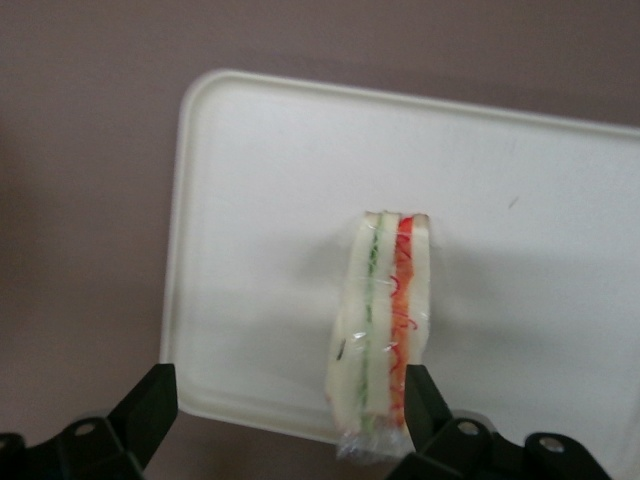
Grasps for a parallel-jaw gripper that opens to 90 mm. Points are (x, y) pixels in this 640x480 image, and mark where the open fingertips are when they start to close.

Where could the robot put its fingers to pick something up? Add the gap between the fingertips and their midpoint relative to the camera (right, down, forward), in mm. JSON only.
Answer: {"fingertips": [[321, 309], [436, 334]], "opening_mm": 77, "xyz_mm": [36, 51, 256]}

